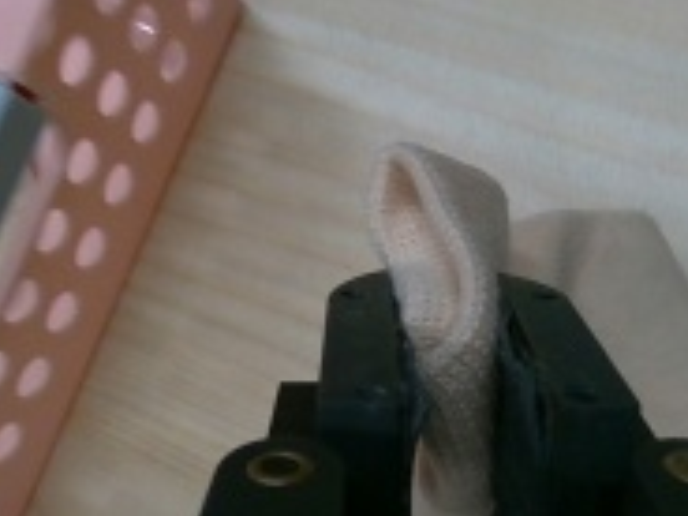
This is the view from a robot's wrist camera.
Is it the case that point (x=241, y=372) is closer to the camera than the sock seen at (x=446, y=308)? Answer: nope
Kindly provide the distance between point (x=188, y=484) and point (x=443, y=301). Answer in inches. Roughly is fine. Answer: Around 4 in, point to point.
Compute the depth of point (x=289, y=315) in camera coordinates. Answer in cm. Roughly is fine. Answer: That's 19 cm.
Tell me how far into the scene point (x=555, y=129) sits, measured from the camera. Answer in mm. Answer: I'd say 184 mm.
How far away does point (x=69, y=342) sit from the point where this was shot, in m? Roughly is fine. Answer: Maybe 0.18 m.
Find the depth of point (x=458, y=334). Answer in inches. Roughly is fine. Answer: Maybe 4 in.
